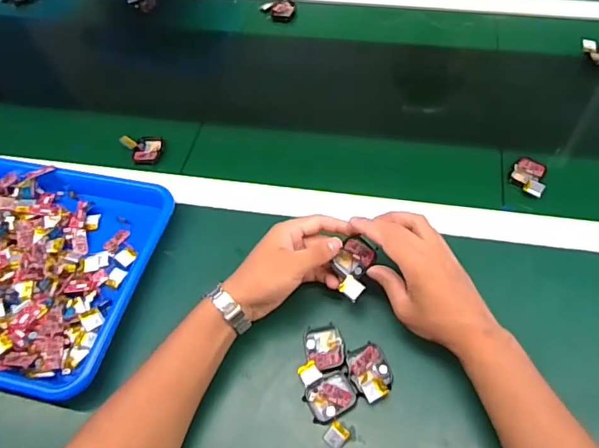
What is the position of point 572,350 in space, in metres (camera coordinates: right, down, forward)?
(0.269, 0.125, 0.466)

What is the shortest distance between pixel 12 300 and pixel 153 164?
221 millimetres

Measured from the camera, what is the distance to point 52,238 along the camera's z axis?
561mm

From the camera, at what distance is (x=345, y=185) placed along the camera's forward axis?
0.898 m

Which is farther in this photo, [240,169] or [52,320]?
[240,169]

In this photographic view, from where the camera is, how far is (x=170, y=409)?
44.0 centimetres

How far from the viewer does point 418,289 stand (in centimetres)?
42.6

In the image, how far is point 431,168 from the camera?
2.811 feet

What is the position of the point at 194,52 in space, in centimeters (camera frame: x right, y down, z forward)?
(-24.9, -41.3, 117.3)

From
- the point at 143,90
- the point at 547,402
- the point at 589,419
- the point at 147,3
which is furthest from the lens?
the point at 143,90

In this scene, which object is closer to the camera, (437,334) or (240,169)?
(437,334)

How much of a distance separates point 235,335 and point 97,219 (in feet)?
0.794

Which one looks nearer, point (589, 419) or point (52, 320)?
point (589, 419)

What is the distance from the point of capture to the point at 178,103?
1.206 metres

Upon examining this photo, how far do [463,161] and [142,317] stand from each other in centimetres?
58.1

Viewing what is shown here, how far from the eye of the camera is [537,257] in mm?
517

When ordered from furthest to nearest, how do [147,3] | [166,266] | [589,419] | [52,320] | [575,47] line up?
1. [147,3]
2. [575,47]
3. [166,266]
4. [52,320]
5. [589,419]

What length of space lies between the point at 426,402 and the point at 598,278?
0.230 meters

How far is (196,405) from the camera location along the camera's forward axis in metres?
0.459

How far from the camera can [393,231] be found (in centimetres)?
43.8

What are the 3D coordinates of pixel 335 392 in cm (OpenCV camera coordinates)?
(3.5, 16.0, 46.4)

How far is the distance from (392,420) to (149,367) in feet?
0.736

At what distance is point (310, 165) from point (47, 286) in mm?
488
